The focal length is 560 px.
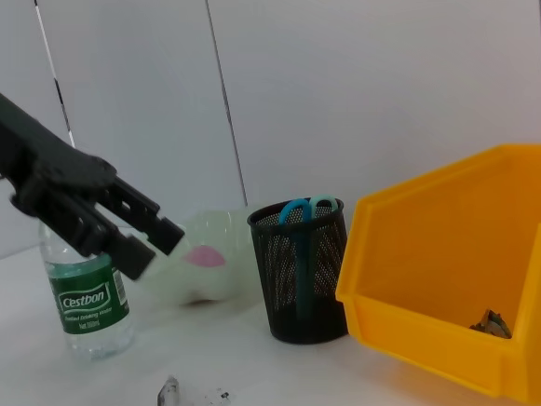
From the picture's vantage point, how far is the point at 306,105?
2.209 feet

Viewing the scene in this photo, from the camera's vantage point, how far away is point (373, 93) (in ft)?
2.005

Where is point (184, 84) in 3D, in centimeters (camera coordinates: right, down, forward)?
(-12.1, -16.8, 79.9)

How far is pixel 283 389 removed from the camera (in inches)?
16.00

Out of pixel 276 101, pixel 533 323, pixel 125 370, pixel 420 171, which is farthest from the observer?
pixel 276 101

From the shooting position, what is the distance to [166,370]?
1.530 feet

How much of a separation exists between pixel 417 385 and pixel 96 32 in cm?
74.1

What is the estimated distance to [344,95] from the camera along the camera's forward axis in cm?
63.7

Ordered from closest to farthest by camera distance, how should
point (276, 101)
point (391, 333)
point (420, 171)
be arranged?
point (391, 333)
point (420, 171)
point (276, 101)

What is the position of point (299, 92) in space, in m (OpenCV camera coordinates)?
(0.035, -0.132, 0.675)

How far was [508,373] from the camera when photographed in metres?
0.302

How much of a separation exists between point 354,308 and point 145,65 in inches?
22.96

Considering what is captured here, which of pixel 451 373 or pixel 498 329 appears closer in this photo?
pixel 451 373

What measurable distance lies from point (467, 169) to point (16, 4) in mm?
816

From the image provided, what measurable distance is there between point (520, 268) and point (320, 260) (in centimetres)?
18.2

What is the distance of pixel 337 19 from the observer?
0.613m

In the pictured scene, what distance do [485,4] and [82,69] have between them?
0.666m

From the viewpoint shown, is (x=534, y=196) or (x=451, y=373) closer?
(x=451, y=373)

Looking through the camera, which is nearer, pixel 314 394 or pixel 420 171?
pixel 314 394

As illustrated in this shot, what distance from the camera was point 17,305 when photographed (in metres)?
0.698

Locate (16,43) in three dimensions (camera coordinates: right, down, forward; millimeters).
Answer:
(-423, -266, 950)

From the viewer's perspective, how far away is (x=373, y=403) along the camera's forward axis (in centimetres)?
37.1

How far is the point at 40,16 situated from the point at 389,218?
810 mm
